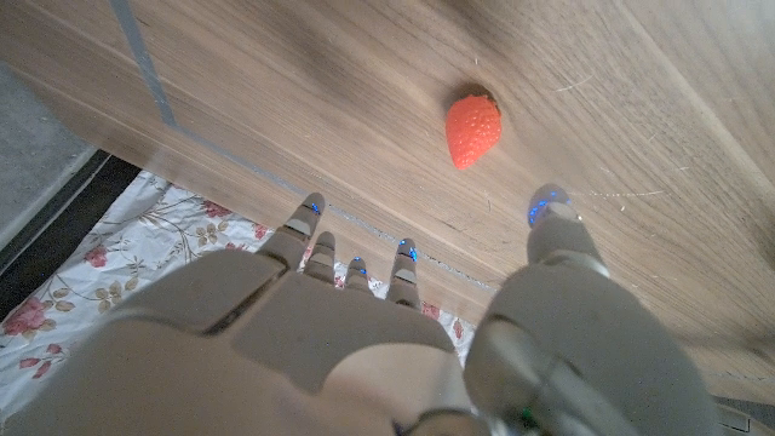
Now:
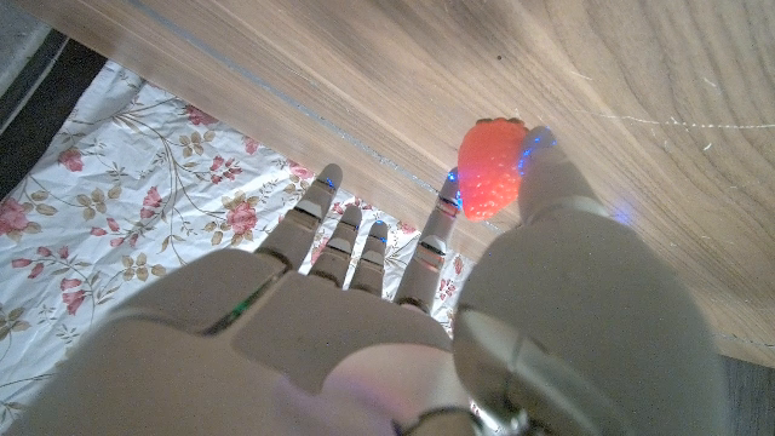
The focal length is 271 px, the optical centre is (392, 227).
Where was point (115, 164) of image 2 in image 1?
[136, 257]
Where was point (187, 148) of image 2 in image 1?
[202, 238]
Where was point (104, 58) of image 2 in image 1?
[139, 169]
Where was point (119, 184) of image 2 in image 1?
[136, 276]
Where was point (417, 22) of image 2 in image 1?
[407, 141]
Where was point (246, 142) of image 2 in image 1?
[256, 228]
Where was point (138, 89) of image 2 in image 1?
[164, 191]
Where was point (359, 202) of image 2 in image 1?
hidden
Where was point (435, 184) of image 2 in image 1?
[430, 252]
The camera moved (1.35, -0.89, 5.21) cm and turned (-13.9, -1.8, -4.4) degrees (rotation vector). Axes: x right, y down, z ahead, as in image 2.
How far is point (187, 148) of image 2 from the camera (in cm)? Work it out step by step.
Match in image 1: (202, 238)
Lens distortion: small
Corrected for the turn = (202, 238) rotated by (13.9, 1.8, 4.4) degrees = (212, 157)
Disparity in x = 212 - 187 = 25 px
Pixels from centre = 212 - 392 = -180 px
Depth = (focal length × move right - pixels from centre × move ahead) / disparity = (271 × 1.35 - (-180) × 5.21) / 25 = (365.85 - (-937.8)) / 25 = 1303.65 / 25 = 52.1 cm
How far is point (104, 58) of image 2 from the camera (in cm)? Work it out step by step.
Match in image 1: (139, 169)
Lens distortion: small, but non-square pixels can throw off triangulation
Depth ≈ 47.2 cm
